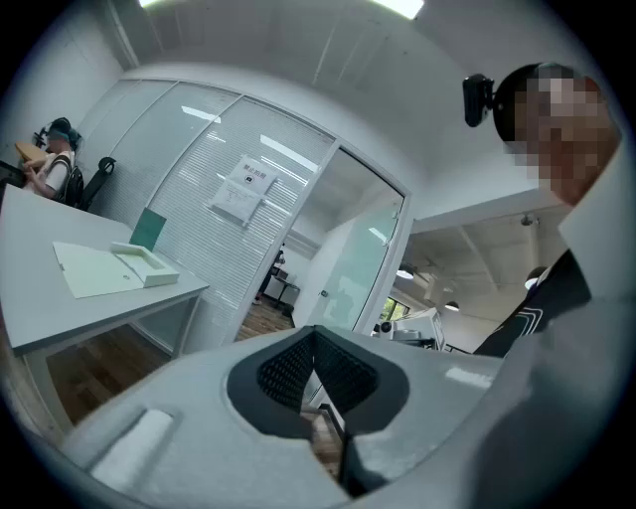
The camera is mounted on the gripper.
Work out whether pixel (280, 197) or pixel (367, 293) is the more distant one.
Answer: pixel (367, 293)
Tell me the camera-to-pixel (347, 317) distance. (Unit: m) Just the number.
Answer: 1.42
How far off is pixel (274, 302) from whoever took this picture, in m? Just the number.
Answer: 3.56
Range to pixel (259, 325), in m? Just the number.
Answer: 2.41
